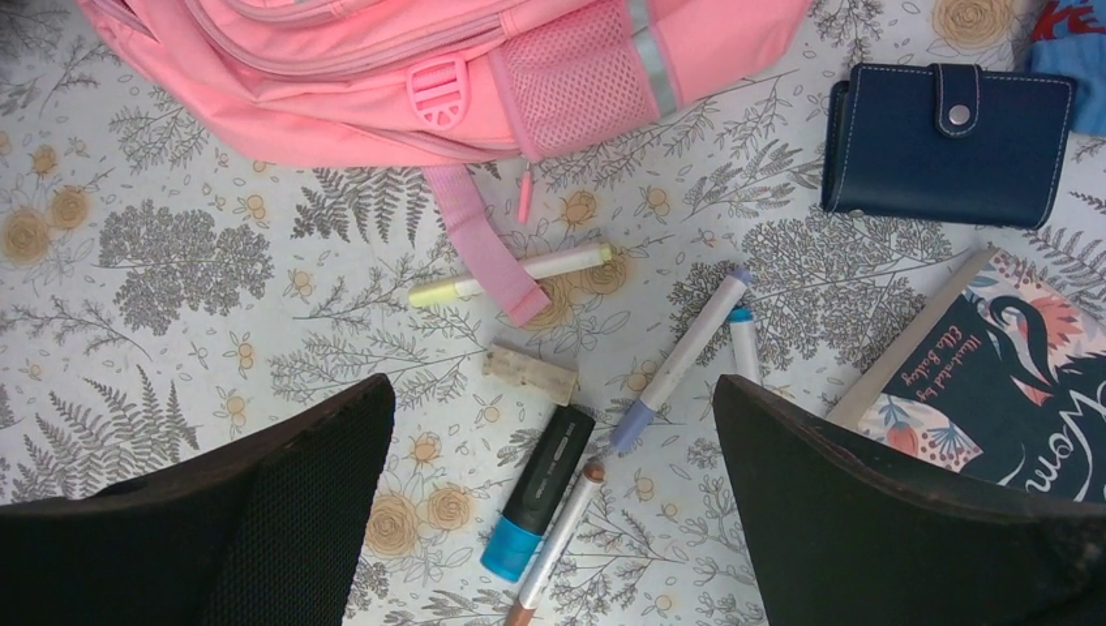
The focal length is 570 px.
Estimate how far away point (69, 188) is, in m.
0.384
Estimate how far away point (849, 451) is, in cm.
9.3
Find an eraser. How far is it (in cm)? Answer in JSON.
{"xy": [532, 371], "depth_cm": 32.5}
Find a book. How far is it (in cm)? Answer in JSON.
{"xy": [1004, 378], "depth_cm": 27.4}
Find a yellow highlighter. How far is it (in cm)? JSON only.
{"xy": [564, 261], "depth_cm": 32.2}
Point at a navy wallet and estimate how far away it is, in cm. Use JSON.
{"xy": [946, 142], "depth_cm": 28.5}
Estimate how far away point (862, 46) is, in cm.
30.8
